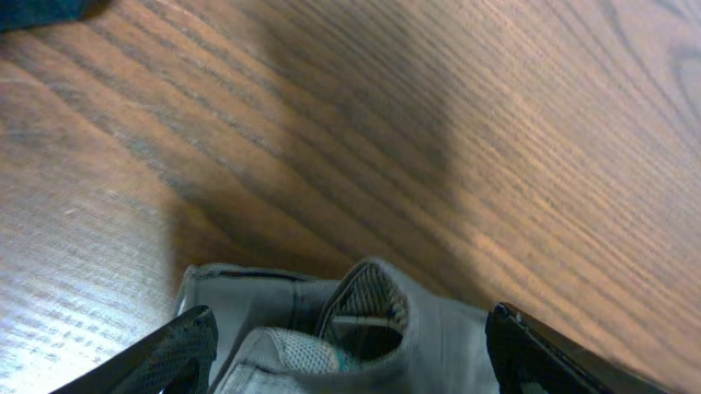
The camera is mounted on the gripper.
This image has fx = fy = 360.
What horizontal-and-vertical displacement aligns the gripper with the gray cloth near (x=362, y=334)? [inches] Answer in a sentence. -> Go 0.2 inches right and 1.3 inches down.
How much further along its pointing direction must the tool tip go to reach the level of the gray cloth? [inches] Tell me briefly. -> 1.1 inches from the fingertips.
